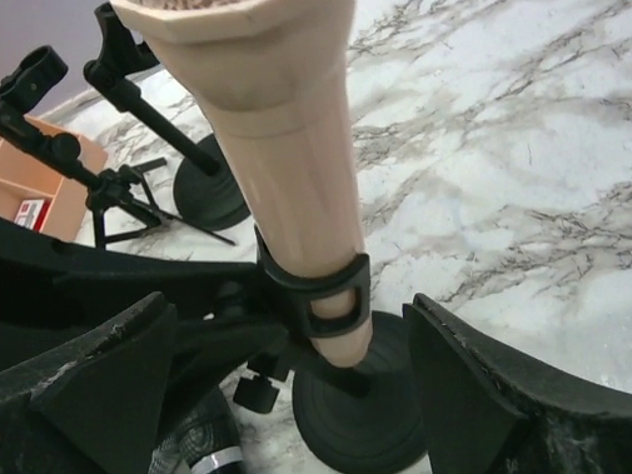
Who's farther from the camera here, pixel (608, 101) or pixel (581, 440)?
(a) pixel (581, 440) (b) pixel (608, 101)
b
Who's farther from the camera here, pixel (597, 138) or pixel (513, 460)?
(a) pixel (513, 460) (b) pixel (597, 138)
b
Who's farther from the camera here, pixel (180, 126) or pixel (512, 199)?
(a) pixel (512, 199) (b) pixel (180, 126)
b
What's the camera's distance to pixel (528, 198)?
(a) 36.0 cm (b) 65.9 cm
a
